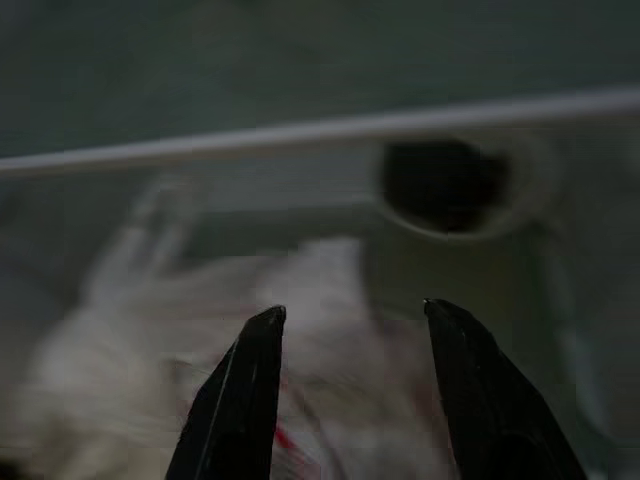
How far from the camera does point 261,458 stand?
0.078 m

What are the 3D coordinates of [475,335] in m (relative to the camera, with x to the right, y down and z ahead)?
(0.034, 0.022, 0.088)

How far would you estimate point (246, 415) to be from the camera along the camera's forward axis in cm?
7.1

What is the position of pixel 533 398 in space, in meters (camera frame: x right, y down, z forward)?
(0.039, 0.030, 0.073)

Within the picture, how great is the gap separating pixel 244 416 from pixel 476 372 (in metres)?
0.044

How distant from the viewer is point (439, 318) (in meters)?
0.101

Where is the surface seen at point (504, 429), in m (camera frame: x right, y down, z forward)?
(0.031, 0.032, 0.067)

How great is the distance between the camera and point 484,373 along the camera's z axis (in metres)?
0.077

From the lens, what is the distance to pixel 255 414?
0.076 m

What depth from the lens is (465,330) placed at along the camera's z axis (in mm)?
89

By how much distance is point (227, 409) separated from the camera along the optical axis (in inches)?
2.83

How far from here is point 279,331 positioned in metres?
0.104

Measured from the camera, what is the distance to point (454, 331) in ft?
0.301
